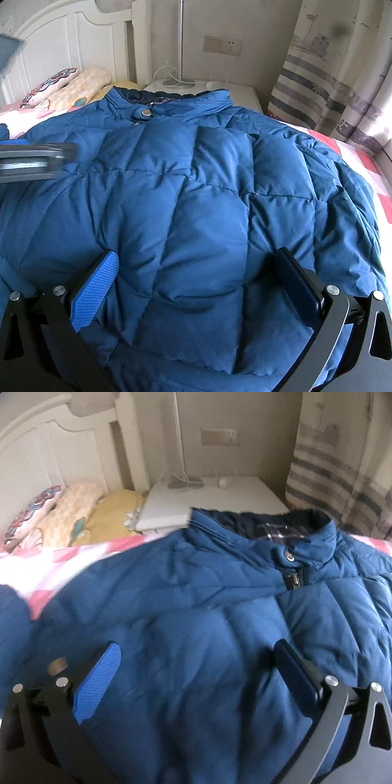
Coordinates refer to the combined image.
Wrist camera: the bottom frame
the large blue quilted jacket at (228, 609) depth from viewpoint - 0.133 m
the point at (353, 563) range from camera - 0.166 m
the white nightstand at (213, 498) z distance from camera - 0.614 m
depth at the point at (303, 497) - 0.531 m
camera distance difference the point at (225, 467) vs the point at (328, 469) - 0.318 m
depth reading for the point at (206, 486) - 0.677 m
